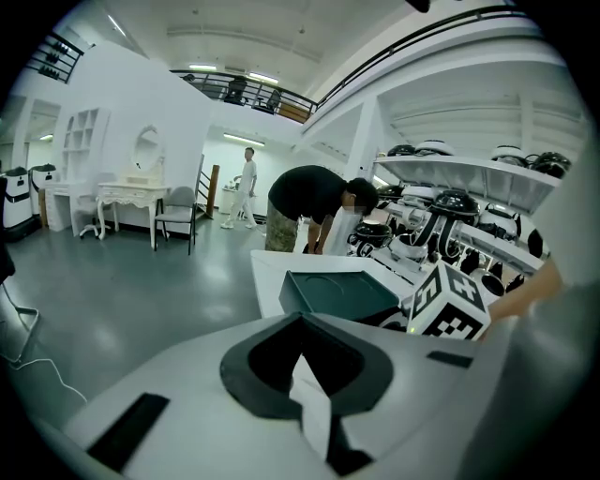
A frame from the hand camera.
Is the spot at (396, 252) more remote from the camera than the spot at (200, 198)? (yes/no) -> No.
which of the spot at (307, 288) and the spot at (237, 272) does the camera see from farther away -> The spot at (237, 272).
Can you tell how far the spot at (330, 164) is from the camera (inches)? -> 190.1 inches.
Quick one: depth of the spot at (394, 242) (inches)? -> 42.8 inches.
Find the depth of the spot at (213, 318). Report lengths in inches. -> 37.6 inches.
